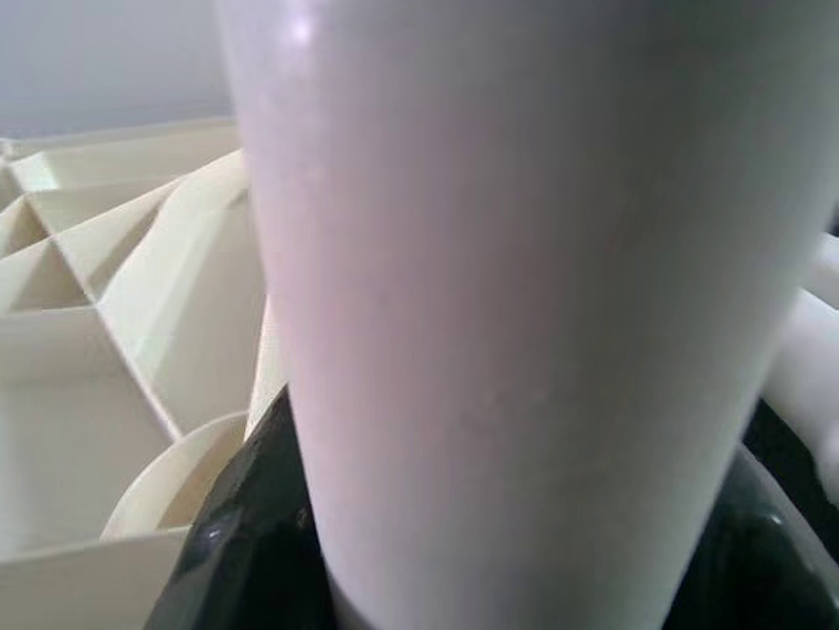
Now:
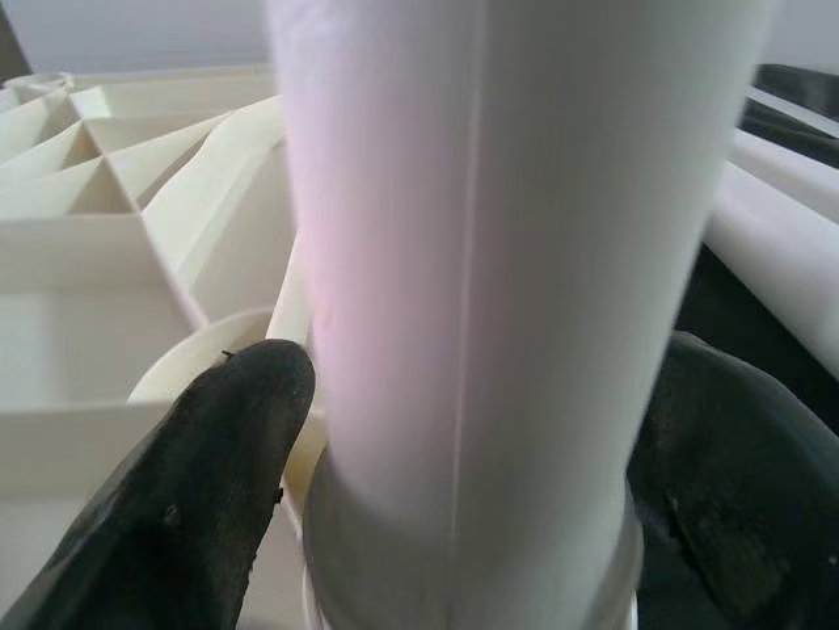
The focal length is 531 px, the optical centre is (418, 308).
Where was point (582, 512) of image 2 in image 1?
out of view
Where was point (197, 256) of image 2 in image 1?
[158, 347]
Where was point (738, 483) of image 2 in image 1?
out of view
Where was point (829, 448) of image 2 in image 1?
out of view
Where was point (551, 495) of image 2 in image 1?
out of view
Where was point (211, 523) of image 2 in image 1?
out of view
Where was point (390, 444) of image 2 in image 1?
out of view
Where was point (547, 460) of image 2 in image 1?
out of view
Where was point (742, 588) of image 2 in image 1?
out of view
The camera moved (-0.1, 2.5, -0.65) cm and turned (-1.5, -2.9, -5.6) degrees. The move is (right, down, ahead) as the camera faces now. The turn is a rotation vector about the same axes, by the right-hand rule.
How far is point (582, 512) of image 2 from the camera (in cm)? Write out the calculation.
Same point in image 1: out of view, so can't triangulate
Depth ≈ 6.5 cm
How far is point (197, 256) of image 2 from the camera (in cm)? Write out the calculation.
Same point in image 1: (158, 347)
Lens distortion: small
Without the rotation = (158, 347) rotated by (1.5, 2.9, 5.6) degrees = (189, 309)
Disparity in y = 309 - 256 = 53 px
Pixels from centre = 309 - 308 = 1 px
Depth = (focal length * move down - pixels from centre * move ahead) / disparity = (531 * 2.5 - 1 * (-0.65)) / 53 = (1327.5 - (-0.65)) / 53 = 1328.15 / 53 = 25.1 cm
